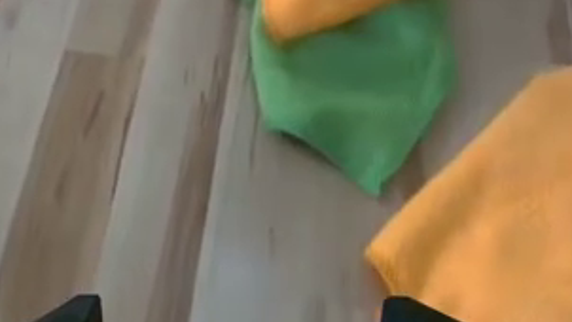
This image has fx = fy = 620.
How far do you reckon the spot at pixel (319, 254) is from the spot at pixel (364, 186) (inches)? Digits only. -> 1.6
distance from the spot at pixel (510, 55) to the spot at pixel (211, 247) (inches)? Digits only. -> 7.5
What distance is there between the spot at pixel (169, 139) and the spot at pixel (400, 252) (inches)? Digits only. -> 4.7
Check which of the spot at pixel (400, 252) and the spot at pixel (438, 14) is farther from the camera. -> spot at pixel (438, 14)
